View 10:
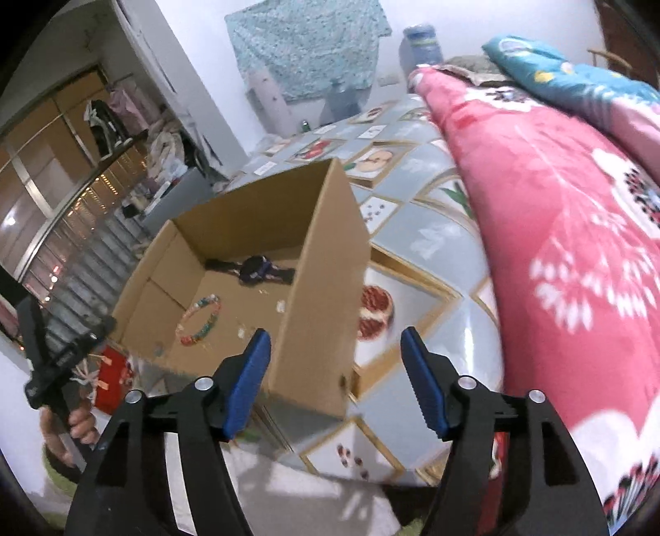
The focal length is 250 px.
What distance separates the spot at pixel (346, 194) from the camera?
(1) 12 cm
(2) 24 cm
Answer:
2
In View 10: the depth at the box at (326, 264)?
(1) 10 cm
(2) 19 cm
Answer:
2
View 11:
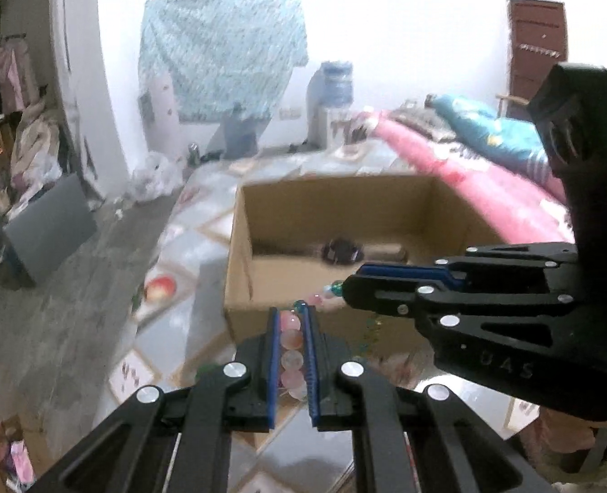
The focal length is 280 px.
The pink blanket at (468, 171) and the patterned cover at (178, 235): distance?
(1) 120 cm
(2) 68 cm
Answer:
2
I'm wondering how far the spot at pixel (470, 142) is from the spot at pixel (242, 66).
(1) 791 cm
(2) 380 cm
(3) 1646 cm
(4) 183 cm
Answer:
4
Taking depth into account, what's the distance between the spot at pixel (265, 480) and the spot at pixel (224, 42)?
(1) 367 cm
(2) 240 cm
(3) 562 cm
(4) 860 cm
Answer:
2
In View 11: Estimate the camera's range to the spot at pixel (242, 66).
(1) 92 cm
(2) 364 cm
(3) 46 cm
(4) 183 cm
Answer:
4
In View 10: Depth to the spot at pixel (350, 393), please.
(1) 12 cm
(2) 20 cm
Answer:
2
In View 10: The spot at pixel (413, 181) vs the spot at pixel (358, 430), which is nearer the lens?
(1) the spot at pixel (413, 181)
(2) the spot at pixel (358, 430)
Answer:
2
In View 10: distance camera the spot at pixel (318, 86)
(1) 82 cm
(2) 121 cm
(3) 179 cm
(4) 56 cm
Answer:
3
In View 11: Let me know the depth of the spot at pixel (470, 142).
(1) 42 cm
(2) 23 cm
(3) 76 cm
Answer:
3
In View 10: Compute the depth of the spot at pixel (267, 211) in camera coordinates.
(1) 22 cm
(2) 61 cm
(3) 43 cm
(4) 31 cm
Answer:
4
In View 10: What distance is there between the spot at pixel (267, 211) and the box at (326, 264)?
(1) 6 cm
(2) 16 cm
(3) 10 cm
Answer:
2
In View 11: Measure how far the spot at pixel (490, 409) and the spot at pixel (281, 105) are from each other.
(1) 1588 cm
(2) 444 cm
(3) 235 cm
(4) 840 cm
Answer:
3
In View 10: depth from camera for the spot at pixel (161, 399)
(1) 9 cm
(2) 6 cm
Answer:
2
